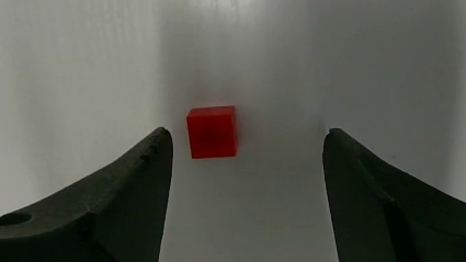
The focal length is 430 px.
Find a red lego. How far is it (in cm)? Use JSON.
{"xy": [209, 125], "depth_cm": 15.3}
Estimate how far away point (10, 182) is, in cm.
16.9
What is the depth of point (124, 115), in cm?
16.0
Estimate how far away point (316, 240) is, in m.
0.17
